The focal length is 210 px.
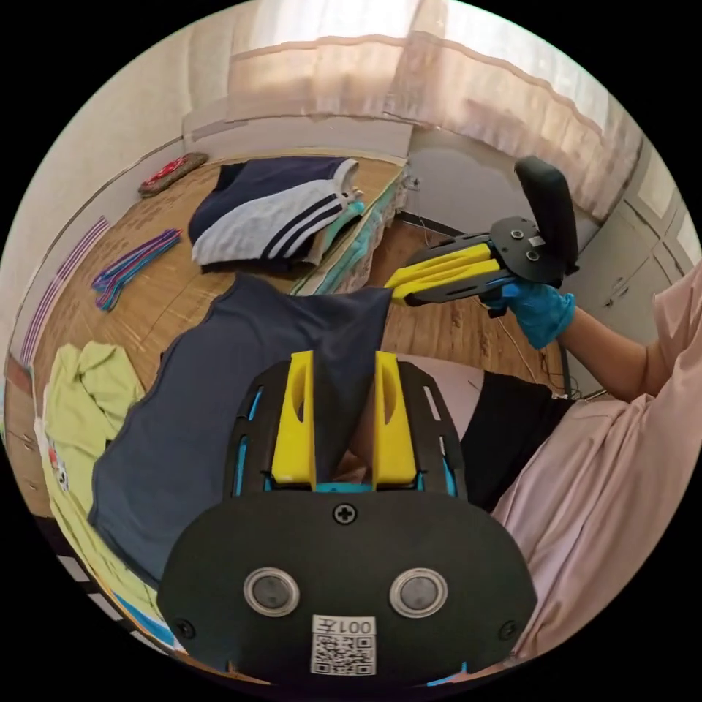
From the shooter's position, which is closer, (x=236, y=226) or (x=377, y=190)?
(x=236, y=226)

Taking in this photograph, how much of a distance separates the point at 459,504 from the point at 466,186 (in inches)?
67.71

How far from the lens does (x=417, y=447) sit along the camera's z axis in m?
0.071

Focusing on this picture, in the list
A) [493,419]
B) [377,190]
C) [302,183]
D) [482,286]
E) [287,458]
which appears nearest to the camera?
[287,458]

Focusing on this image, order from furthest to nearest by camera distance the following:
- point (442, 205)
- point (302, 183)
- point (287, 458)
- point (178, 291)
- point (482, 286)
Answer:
1. point (442, 205)
2. point (178, 291)
3. point (302, 183)
4. point (482, 286)
5. point (287, 458)

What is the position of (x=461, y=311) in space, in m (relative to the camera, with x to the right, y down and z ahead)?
(0.632, -0.258, 1.120)

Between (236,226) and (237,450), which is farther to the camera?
(236,226)

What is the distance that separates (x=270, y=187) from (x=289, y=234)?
0.121 metres

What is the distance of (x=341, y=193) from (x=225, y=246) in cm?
23.8

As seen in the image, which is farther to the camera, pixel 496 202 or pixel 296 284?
pixel 496 202

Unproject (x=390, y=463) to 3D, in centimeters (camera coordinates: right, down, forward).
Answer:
(1.2, 3.8, 6.6)

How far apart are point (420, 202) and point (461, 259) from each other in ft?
5.217

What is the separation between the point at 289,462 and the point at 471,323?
1.254m

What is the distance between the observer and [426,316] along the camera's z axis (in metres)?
1.076

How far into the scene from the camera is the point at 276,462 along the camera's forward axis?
0.064 m

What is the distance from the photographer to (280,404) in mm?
84

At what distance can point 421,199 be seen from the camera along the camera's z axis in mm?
1219

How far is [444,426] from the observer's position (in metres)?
0.078

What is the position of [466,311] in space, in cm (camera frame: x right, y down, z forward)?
(67.5, -26.1, 112.3)

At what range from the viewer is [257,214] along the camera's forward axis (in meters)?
0.279

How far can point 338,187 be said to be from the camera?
30.3cm

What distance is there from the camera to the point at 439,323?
1.064 m

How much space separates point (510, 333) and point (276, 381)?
1407 mm
